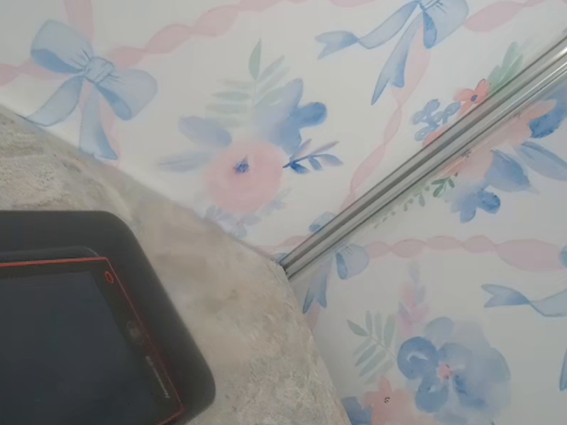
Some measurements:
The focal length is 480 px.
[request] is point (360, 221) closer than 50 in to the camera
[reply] Yes.
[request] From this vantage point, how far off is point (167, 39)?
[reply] Around 513 mm.
